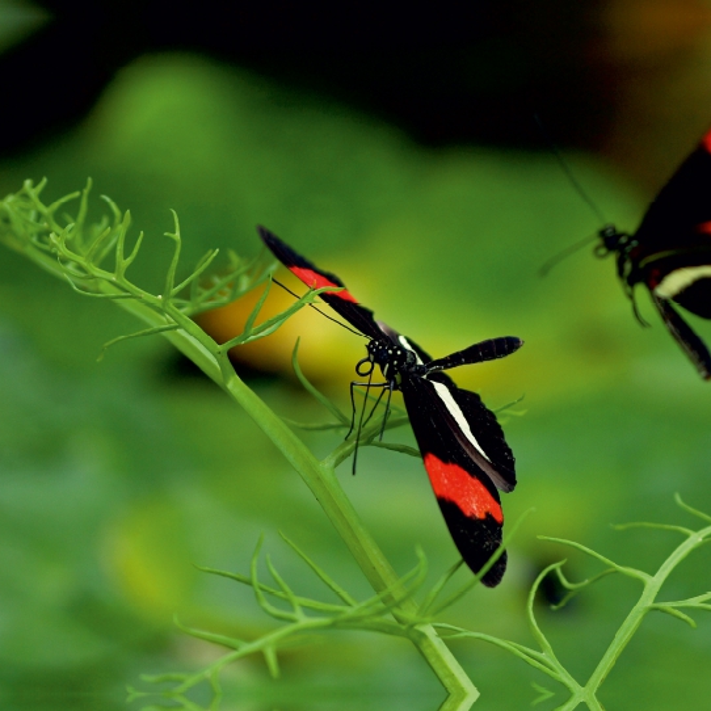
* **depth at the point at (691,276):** 316 millimeters.
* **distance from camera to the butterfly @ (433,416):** 204 millimeters.
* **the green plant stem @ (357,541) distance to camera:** 189 millimeters.
